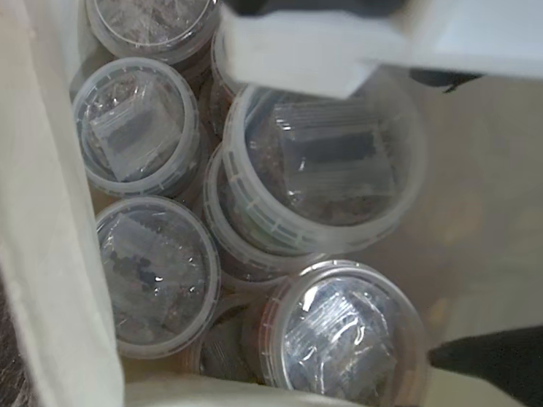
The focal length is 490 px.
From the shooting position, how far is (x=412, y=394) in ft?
0.751

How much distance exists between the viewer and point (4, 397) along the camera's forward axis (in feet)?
1.032

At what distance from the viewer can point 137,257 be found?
224mm

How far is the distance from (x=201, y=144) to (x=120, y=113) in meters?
0.045

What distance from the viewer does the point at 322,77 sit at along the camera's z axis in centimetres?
9.2

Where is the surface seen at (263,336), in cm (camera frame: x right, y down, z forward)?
(-0.6, 5.2, 21.8)

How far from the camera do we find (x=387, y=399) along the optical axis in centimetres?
22.6

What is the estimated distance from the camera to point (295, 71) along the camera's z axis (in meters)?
0.091

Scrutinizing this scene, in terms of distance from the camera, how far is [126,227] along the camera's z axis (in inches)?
8.90

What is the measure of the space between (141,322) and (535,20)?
18.6cm

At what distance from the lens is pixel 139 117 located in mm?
240

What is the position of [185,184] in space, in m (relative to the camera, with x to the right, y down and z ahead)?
(-0.045, -0.009, 0.246)

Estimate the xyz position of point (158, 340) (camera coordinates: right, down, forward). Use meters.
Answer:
(-0.051, 0.056, 0.218)

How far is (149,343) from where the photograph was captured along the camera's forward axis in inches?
8.53

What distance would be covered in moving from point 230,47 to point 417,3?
3.0 centimetres
